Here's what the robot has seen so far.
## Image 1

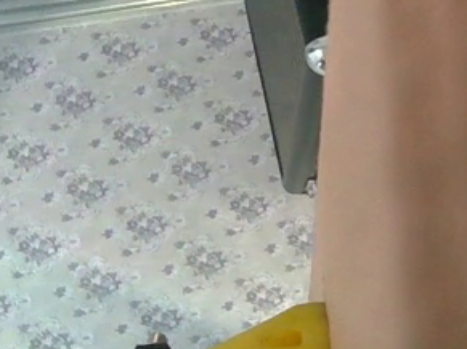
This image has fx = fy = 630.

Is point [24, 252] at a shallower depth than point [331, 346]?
No.
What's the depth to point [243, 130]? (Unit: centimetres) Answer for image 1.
84
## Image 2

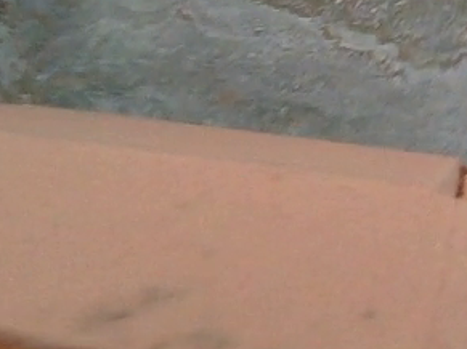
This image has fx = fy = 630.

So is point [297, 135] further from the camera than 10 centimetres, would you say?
Yes.
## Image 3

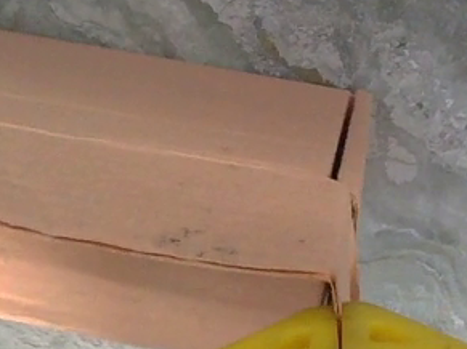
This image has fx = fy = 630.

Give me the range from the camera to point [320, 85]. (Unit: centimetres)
22
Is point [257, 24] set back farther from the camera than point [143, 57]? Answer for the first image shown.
No.
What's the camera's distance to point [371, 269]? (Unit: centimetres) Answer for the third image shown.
23
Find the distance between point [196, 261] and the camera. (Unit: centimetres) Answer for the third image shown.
12
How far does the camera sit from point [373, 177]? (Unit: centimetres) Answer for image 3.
22
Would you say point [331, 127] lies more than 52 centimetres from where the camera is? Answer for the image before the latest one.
No.
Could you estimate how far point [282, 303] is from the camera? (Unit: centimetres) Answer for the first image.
82
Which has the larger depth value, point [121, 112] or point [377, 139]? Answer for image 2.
point [121, 112]
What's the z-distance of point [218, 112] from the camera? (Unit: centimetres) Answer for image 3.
19
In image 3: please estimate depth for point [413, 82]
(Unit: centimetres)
21
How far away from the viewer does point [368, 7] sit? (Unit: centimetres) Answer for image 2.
22
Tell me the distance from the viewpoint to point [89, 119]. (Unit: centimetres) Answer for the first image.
84
